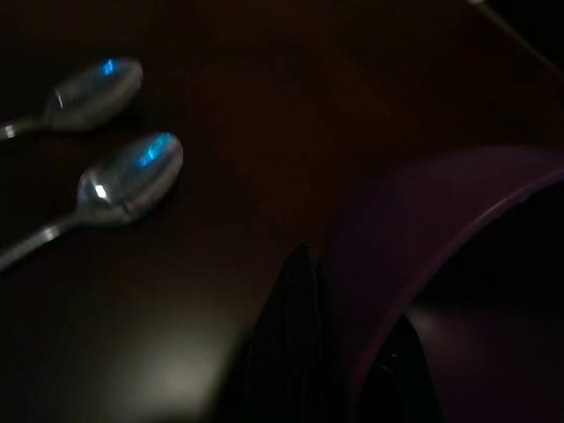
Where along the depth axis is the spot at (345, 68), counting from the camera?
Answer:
292 mm
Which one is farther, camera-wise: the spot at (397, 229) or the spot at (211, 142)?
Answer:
the spot at (211, 142)
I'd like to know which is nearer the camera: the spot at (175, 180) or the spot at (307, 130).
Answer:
the spot at (175, 180)
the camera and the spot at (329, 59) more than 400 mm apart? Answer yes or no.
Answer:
no
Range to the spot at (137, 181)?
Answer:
171 mm
